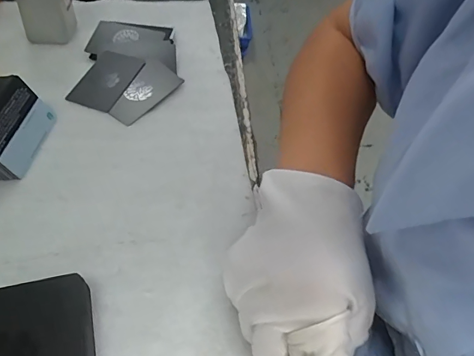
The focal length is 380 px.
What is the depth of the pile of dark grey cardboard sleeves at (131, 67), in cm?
43.0
